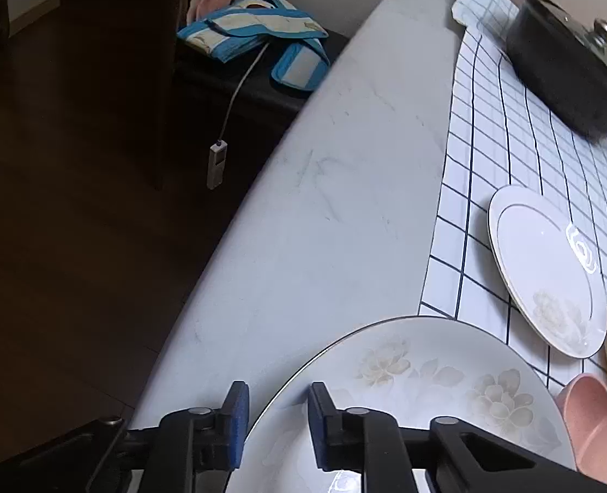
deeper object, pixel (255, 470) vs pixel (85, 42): pixel (85, 42)
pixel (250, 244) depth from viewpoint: 21.9 centimeters
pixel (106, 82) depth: 124.5 centimeters
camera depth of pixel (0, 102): 106.7 centimeters
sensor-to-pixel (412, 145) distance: 31.5 centimeters
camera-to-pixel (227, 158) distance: 112.0 centimeters
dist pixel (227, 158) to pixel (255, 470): 105.9 centimeters
